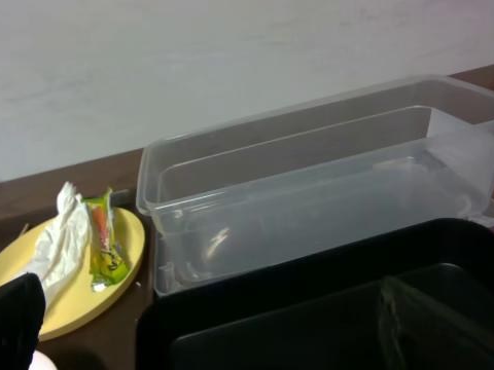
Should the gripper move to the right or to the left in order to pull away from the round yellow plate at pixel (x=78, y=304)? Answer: Right.
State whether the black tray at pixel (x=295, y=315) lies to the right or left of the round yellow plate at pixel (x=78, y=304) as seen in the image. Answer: Right.
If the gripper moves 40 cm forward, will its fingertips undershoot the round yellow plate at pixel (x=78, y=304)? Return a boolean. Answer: False
